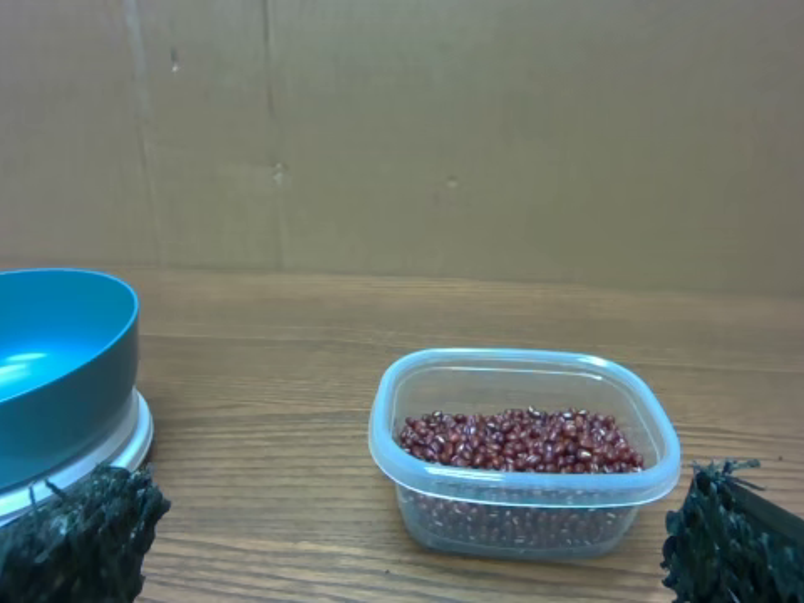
gripper to the blue bowl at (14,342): go left or go right? -> Going by the photo, left.
